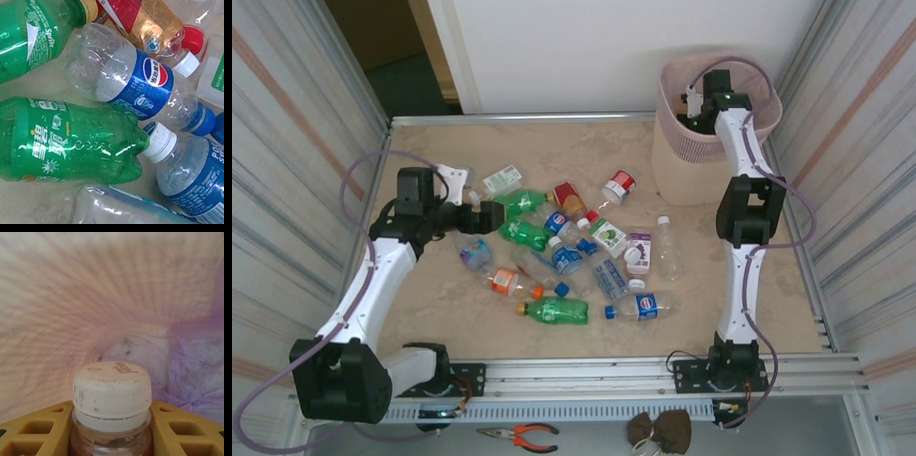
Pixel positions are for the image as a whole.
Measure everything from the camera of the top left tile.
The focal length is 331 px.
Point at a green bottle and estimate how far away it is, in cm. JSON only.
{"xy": [47, 141], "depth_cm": 22.1}
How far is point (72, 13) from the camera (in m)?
0.287
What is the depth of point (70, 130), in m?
0.230
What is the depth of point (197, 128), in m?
0.313
